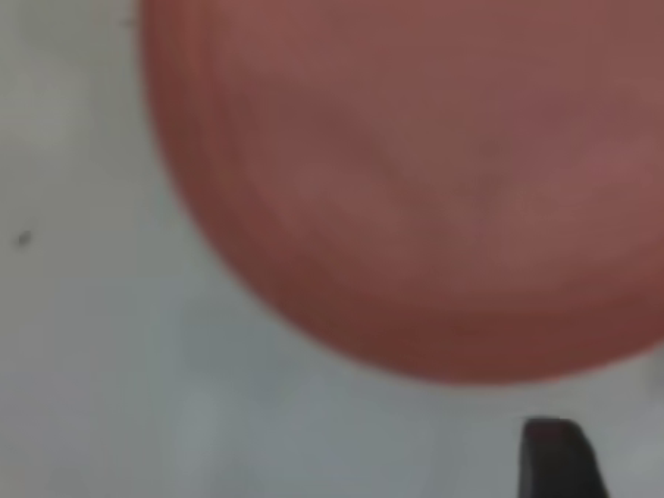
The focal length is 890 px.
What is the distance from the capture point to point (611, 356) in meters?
0.239

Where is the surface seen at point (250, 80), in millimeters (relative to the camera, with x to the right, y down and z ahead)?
(-25, -53, 282)

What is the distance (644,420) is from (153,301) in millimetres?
169

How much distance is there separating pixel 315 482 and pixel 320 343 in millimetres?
55

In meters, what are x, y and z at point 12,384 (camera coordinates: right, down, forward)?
(-0.124, 0.053, 0.354)

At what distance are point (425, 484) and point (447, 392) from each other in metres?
0.031

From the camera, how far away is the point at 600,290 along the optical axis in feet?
0.789

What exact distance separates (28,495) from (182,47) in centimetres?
18.9

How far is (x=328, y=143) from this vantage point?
27.1 centimetres

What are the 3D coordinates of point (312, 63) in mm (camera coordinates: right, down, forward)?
(-6, -56, 272)

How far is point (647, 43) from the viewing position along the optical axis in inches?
9.07

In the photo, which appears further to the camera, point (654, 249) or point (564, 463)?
point (654, 249)

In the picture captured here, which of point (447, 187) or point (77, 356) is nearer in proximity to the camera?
point (447, 187)

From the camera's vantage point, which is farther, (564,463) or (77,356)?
(77,356)

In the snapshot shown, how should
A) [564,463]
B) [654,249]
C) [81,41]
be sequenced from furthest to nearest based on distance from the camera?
[81,41] > [654,249] > [564,463]

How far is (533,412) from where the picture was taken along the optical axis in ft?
0.850

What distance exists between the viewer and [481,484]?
269 millimetres

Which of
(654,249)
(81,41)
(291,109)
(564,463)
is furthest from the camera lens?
(81,41)

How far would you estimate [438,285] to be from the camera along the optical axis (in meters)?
0.259

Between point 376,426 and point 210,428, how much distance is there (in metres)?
0.064

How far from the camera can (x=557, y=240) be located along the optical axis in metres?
0.243

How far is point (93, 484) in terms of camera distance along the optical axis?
0.341 metres

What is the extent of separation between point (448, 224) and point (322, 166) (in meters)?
0.044
